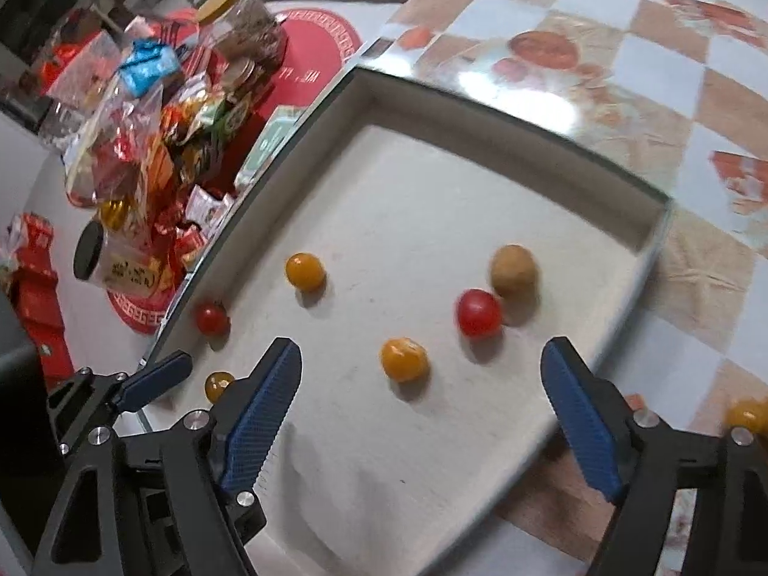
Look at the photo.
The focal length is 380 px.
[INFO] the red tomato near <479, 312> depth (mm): 164
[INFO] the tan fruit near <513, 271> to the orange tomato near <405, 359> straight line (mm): 64
